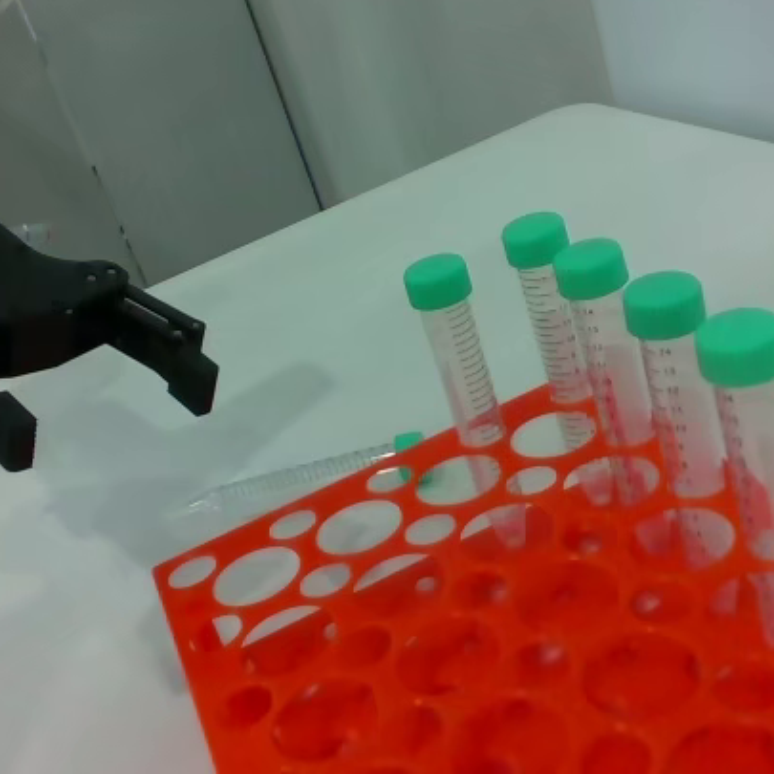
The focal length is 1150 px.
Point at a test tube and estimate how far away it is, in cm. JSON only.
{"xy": [667, 310], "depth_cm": 30.8}
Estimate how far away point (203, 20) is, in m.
1.885
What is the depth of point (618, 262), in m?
0.353
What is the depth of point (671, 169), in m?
0.709
